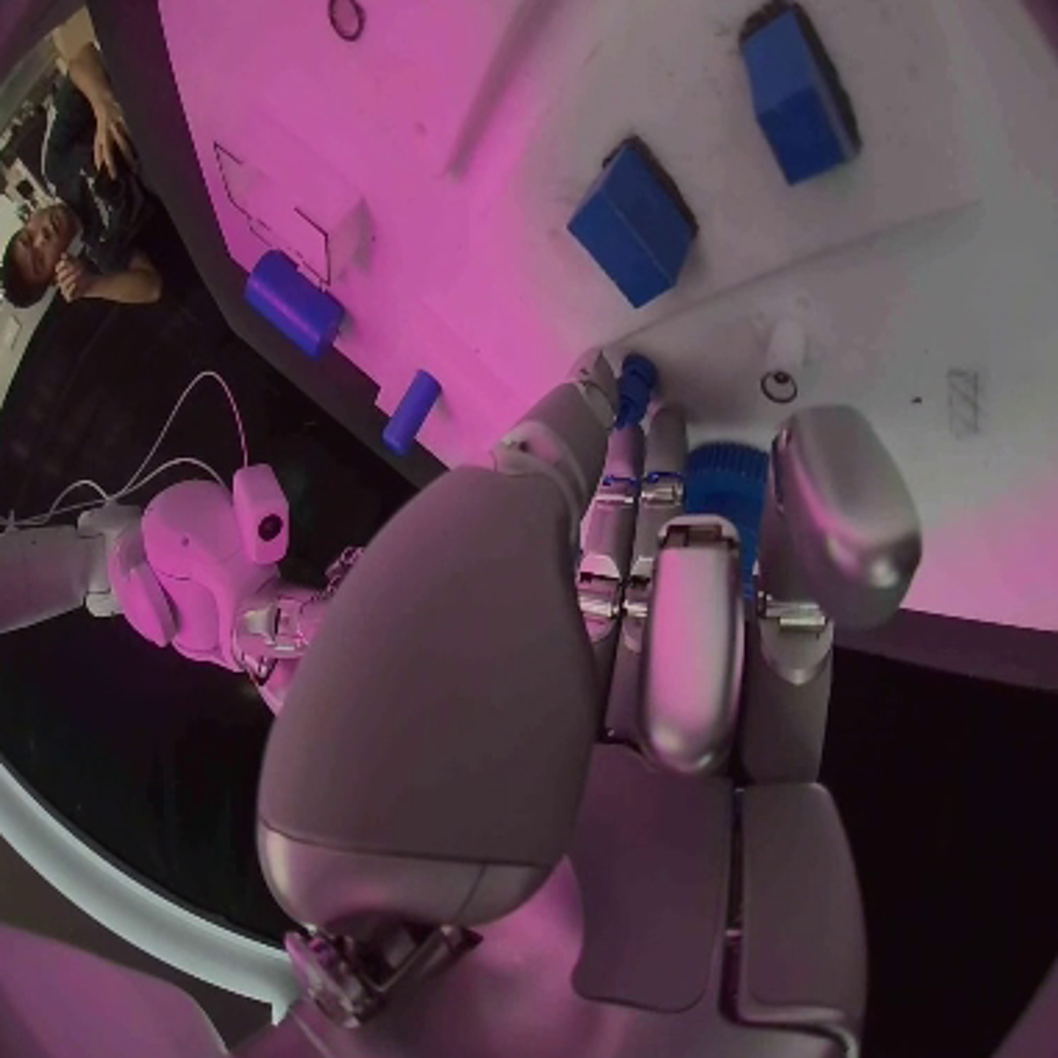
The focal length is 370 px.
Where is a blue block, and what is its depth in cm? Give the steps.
Position in the image: (628, 223)
Edges: (598, 181), (676, 274)
Size in the image = √((676 - 598)² + (274 - 181)²) = 121 px
True size ≈ 2.1 cm
Distance from the camera = focal length × true size / size in the image = 370 × 2.1 / 121 = 6.4 cm
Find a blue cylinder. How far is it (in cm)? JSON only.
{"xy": [276, 287], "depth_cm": 17.6}
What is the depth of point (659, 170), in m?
0.061
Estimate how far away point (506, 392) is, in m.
0.181
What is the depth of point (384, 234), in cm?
13.2
